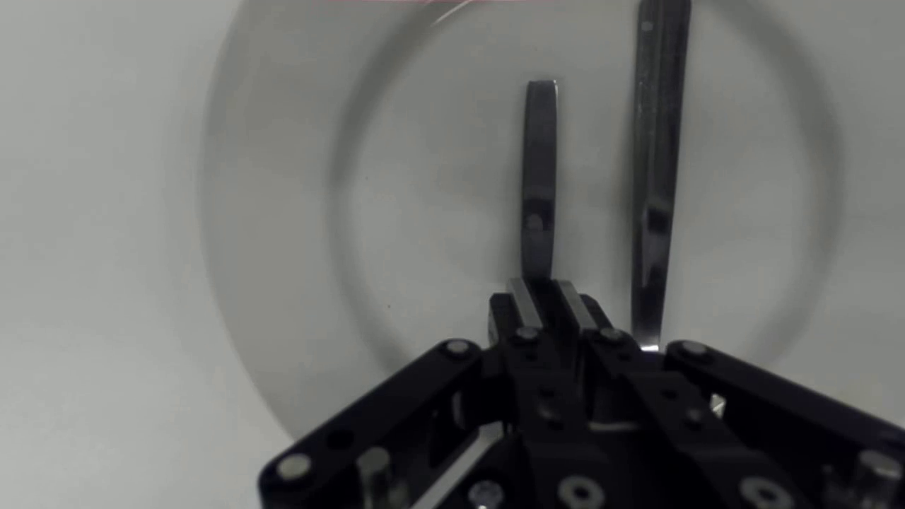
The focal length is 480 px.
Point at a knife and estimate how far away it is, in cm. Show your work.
Position in the image: (540, 162)
Edge pixels: (536, 280), (541, 80)
Size in pixels = √((541 - 536)² + (280 - 80)²) = 200 px
Physical size ≈ 7.0 cm
Depth = focal length · physical size / size in pixels = 480 · 7.0 / 200 = 16.8 cm
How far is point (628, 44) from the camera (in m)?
0.17
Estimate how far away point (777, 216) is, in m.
0.18
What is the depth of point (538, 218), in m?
0.17
